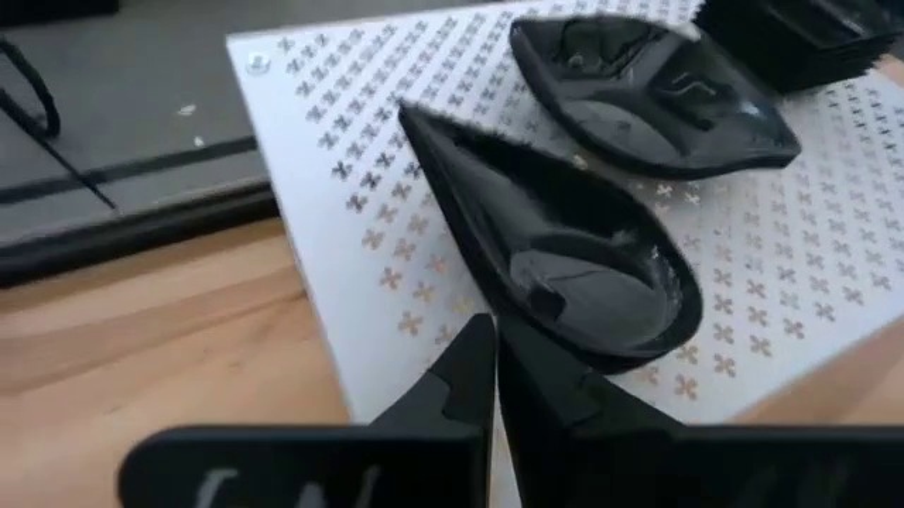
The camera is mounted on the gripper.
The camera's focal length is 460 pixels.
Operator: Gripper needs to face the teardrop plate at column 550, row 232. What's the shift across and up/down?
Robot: Right by 1.6 centimeters and up by 1.9 centimeters
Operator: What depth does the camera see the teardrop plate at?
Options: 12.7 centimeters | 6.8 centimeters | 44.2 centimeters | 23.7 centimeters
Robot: 12.7 centimeters
